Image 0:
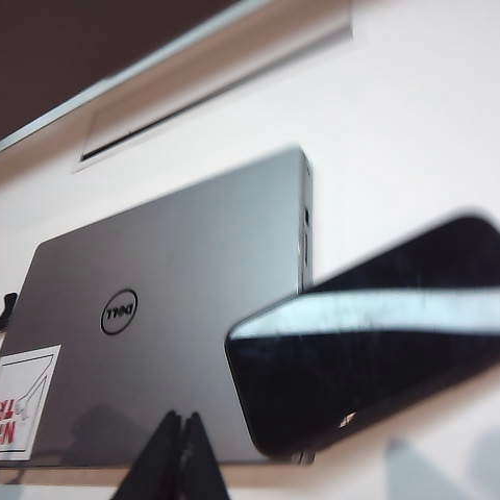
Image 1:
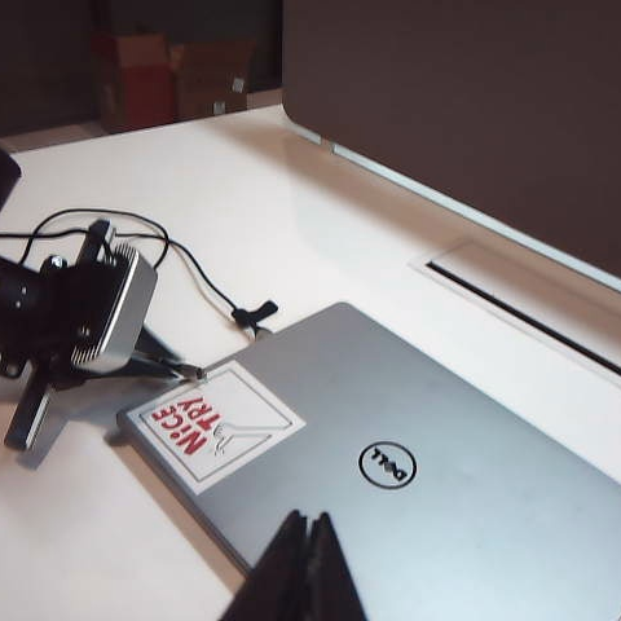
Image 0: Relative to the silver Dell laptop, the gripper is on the right.
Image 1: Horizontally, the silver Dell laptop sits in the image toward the right.
